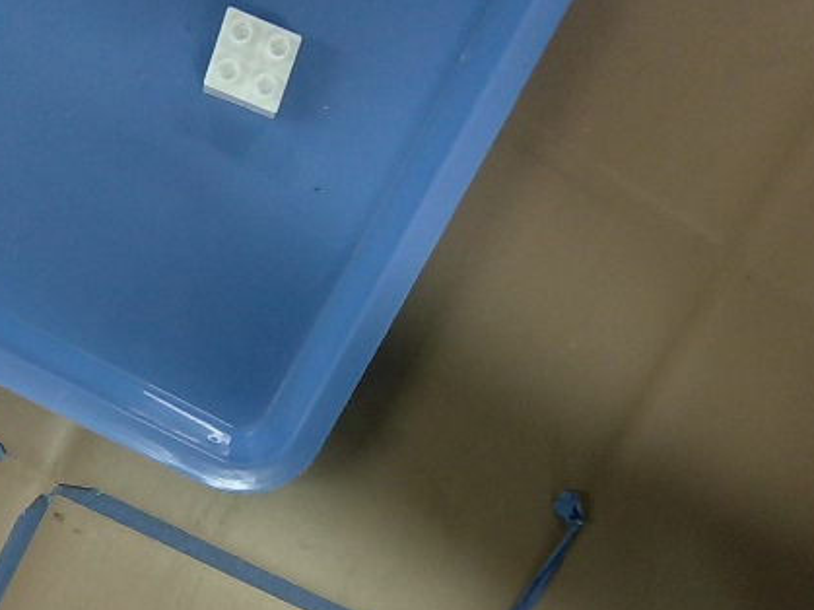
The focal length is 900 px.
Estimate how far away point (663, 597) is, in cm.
47.5
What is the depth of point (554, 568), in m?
0.463
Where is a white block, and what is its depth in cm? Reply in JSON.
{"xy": [257, 51], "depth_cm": 37.3}
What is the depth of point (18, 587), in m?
0.431
